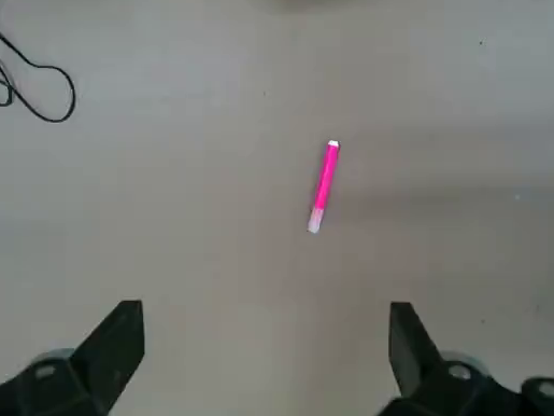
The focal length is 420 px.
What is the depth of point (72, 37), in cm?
56.2
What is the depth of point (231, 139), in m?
0.583
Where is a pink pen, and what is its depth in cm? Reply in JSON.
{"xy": [334, 146], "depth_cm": 57.2}
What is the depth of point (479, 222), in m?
0.598
